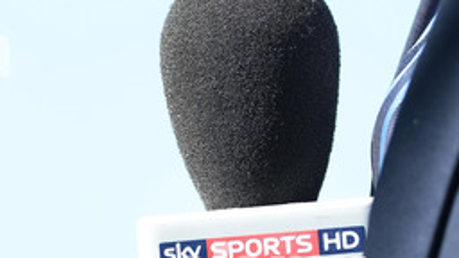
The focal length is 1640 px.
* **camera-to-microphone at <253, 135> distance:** 594 millimeters
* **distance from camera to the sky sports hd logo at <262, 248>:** 555 millimeters
